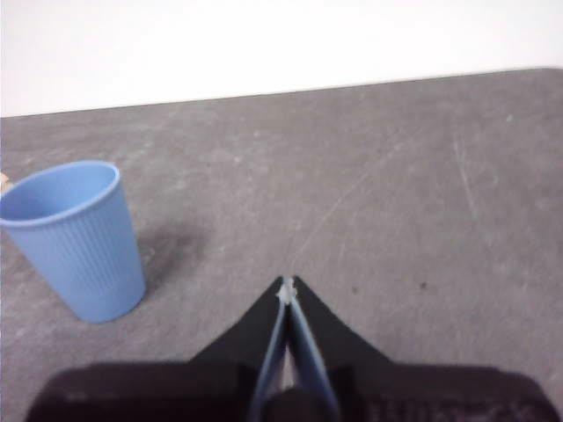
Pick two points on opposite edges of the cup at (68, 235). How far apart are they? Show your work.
Physical size ≈ 12.0 cm
Endpoints: (51, 168), (91, 321)
Size in pixels = √((91 - 51)² + (321 - 168)²) = 158 px
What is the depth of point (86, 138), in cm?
64.2
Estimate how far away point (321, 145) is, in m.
0.52
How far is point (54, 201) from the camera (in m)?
0.31
